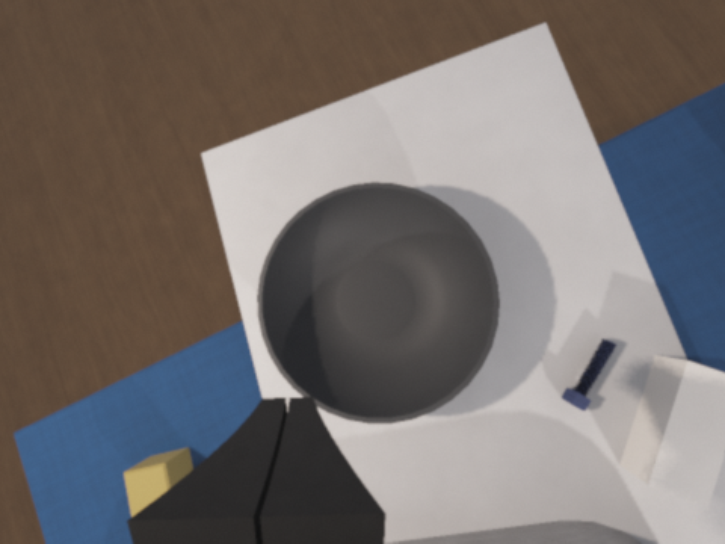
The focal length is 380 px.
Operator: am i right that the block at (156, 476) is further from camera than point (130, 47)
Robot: No
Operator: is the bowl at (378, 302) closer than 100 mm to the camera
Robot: No
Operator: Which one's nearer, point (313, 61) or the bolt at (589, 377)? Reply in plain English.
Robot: The bolt at (589, 377).
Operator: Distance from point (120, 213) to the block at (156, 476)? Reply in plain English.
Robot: They're about 1263 mm apart.
